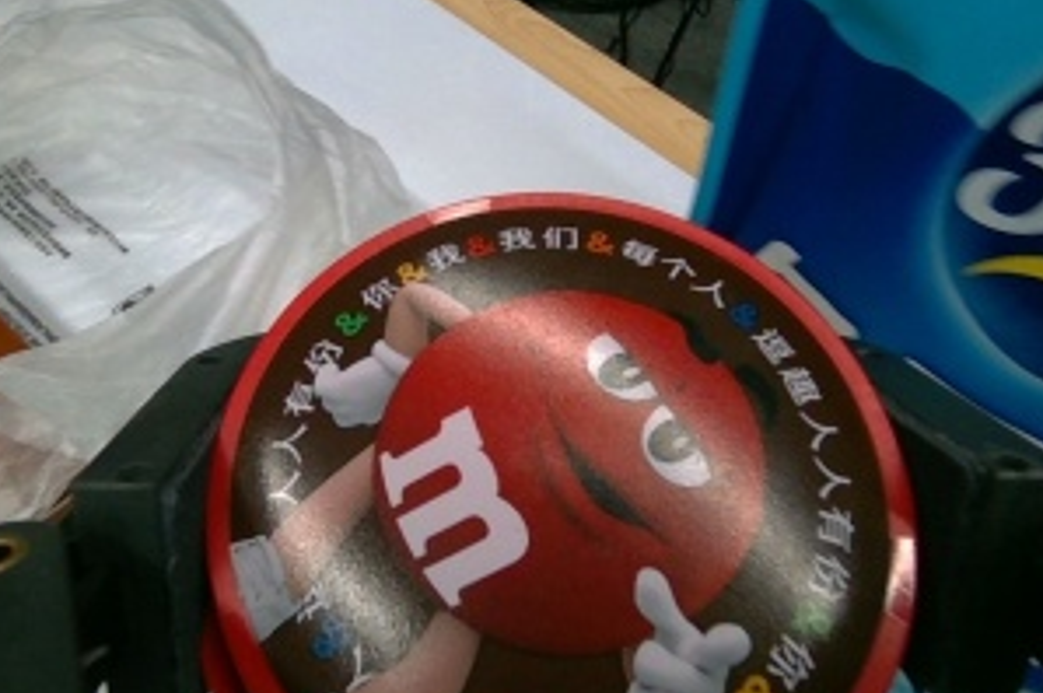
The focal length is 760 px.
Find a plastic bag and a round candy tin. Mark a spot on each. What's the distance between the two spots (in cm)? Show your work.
Plastic bag: at (57, 61), depth ~ 32.2 cm
Round candy tin: at (558, 505), depth ~ 7.2 cm
Offset in the image plane ~ 22.4 cm
Depth offset = 32.2 - 7.2 = 25.0 cm
Distance = sqrt(offset in the image plane**2 + depth offset**2) = sqrt(22.4**2 + 25.0**2) = 33.6 cm
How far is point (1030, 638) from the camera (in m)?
0.070
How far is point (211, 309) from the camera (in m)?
0.217
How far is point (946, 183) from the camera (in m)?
0.139
